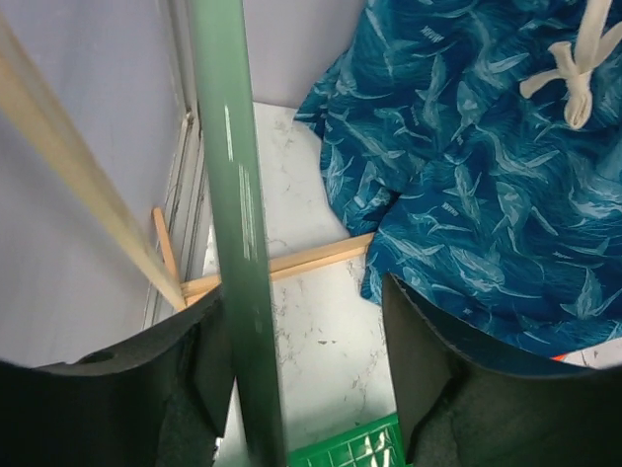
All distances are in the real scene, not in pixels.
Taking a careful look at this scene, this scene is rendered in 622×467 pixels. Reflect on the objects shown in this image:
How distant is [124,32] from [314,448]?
463 mm

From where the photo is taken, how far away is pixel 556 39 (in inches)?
11.93

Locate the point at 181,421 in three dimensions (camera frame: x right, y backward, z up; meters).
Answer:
(-0.027, -0.081, -0.039)

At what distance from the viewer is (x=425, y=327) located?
92 millimetres

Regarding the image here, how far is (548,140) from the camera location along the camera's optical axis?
0.363 metres

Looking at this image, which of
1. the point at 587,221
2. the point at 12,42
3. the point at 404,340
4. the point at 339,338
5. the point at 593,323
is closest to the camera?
the point at 404,340

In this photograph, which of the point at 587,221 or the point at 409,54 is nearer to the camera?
the point at 587,221

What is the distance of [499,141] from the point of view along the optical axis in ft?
1.310

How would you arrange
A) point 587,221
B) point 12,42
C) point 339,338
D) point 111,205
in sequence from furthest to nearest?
1. point 339,338
2. point 587,221
3. point 111,205
4. point 12,42

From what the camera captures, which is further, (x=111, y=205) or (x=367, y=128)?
(x=367, y=128)

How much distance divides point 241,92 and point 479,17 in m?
0.370

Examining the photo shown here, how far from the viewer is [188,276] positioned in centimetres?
53.0

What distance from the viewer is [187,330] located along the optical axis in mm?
92

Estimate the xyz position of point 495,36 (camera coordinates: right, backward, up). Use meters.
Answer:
(0.170, -0.351, 0.182)

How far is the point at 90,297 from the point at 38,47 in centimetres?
19.8

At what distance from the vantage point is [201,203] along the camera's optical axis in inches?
22.78

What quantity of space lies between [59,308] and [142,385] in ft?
0.875

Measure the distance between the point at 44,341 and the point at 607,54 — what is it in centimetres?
44.0

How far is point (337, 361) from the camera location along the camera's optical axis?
0.521 meters

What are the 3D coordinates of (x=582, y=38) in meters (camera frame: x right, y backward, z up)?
(0.189, -0.264, 0.136)

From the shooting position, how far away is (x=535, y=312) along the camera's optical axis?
45.6cm

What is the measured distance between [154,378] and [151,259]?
10.88 inches

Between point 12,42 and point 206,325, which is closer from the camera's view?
point 206,325
